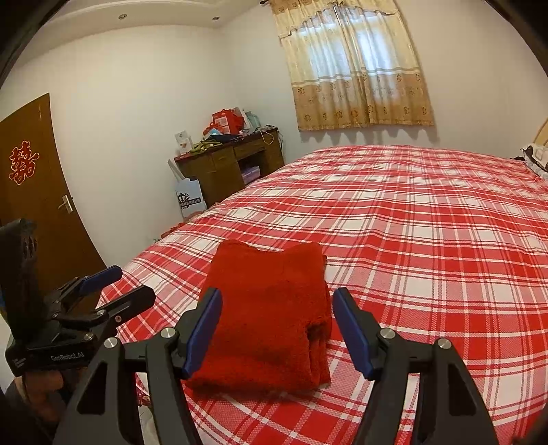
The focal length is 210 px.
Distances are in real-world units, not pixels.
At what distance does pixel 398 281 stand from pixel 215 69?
9.917ft

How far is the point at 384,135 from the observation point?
1.790m

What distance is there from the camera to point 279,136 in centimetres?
246.7

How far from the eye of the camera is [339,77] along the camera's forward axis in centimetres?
162.0

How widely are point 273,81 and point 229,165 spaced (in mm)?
1295

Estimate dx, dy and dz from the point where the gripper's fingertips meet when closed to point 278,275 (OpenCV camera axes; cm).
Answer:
(0.3, 1.9, 15.9)

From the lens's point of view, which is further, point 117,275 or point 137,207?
point 137,207

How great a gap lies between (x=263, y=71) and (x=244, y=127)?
2.644 ft

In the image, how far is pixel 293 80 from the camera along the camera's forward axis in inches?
74.56

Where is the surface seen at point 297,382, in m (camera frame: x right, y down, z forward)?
(0.020, 0.142, 0.166)

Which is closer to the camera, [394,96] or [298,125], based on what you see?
[394,96]

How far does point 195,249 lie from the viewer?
0.506m

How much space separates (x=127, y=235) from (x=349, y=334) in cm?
209.1

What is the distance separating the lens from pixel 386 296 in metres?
0.261

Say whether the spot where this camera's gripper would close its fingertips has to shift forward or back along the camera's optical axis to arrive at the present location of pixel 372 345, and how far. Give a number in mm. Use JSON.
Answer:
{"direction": "back", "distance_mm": 56}

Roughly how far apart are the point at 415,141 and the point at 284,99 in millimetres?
1568

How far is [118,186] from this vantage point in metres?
1.481

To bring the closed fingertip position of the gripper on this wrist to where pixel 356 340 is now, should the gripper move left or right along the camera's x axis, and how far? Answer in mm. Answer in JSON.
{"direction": "right", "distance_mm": 36}

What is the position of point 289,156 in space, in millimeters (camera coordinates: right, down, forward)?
(173, -1008, 2568)

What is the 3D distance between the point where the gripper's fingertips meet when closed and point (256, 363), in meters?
0.119

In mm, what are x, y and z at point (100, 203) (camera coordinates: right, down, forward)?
(-1542, -281, 1352)

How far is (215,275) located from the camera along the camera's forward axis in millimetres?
325

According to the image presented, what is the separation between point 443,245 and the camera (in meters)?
0.307

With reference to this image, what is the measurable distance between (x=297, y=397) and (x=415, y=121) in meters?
2.231

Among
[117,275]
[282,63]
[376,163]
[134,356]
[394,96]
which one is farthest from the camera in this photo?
[282,63]

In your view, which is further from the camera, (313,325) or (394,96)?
(394,96)

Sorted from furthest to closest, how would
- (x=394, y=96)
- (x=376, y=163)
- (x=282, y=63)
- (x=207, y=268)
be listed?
(x=282, y=63) → (x=394, y=96) → (x=376, y=163) → (x=207, y=268)
